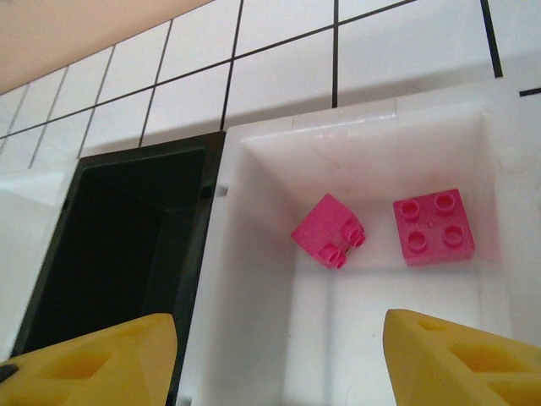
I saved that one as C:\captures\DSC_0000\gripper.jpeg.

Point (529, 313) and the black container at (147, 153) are 18.5 centimetres apart.
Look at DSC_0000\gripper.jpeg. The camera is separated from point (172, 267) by 24.9 centimetres.
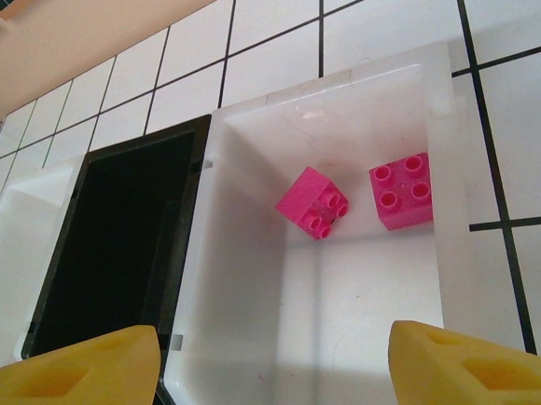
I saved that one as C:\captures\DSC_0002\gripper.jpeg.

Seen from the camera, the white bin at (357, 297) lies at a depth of 20.2 centimetres.
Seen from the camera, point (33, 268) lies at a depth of 32.5 centimetres.
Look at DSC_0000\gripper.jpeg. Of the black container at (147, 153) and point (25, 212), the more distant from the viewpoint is point (25, 212).
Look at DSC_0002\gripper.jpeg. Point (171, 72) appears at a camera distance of 40.2 centimetres.
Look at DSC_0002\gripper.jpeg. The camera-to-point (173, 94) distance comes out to 38.4 centimetres.
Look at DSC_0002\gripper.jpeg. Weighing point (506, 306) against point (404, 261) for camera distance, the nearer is point (506, 306).
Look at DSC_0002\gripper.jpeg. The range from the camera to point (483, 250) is 18.2 centimetres.
